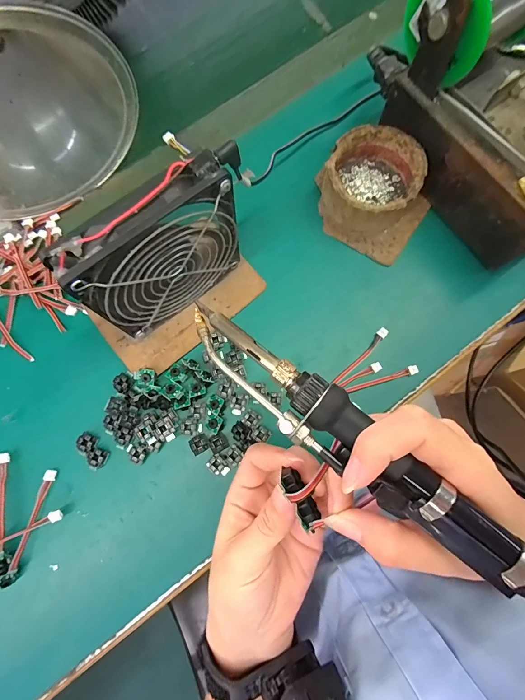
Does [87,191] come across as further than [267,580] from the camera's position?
Yes

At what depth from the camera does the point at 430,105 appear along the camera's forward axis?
0.881 feet

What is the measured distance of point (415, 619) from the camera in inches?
8.22

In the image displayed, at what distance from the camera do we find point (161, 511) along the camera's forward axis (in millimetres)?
276

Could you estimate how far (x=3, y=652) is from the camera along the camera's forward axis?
0.26 metres

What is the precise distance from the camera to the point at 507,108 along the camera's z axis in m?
0.26

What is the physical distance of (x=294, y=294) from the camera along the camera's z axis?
307 millimetres

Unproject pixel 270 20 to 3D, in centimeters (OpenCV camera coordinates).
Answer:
(0.9, -37.2, 37.3)

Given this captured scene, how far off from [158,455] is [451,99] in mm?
375

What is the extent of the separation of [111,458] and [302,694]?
0.670ft

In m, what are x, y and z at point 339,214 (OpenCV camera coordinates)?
(0.072, -0.127, 0.310)

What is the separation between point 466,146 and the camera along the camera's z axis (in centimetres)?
26.1

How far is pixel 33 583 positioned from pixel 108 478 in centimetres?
9.7

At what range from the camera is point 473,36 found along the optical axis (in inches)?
8.75

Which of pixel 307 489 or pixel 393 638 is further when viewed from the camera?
pixel 393 638

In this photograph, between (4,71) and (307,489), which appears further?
(4,71)

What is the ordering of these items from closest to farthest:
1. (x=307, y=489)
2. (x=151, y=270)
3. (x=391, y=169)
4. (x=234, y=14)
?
(x=307, y=489) < (x=151, y=270) < (x=391, y=169) < (x=234, y=14)

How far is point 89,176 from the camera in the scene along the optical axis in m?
0.32

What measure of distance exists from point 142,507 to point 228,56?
47.0 centimetres

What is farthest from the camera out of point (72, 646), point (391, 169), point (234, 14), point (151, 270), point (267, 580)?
point (234, 14)

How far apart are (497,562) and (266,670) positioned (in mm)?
158

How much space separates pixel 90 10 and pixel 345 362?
445 millimetres

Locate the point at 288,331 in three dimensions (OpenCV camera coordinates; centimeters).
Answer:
(2.4, -1.7, 30.2)
